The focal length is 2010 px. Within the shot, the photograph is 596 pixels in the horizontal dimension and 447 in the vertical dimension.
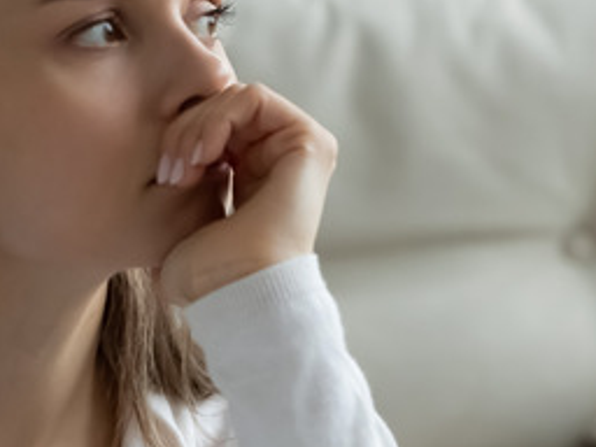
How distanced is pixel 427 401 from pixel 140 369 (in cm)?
74

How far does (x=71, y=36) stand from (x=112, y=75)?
0.11 ft

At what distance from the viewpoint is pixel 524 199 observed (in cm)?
204

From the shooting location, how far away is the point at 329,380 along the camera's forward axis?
1.04m

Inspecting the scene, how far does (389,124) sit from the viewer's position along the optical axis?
199 centimetres

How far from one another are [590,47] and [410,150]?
23 cm

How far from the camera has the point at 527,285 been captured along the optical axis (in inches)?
79.7

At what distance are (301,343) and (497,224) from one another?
3.30 ft

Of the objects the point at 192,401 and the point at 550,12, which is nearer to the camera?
the point at 192,401

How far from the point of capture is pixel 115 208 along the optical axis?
1096 millimetres

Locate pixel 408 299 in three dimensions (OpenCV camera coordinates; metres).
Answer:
(0.11, 0.07, 1.98)

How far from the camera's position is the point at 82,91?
3.55 ft

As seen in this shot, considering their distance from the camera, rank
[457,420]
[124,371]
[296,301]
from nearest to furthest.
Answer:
[296,301], [124,371], [457,420]

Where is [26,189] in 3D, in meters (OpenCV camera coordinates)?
(-0.15, -0.02, 1.09)

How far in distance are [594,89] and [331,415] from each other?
1084mm

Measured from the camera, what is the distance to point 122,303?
127 centimetres

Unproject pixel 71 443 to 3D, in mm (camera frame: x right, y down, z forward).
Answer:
(-137, 134, 1210)

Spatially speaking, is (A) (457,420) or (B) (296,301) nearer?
(B) (296,301)

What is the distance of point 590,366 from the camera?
79.5 inches

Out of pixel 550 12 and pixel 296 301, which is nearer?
pixel 296 301

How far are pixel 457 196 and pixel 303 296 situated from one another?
0.96 m

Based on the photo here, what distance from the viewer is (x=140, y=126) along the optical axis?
109 cm

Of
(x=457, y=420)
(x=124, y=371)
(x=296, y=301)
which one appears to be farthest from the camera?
(x=457, y=420)
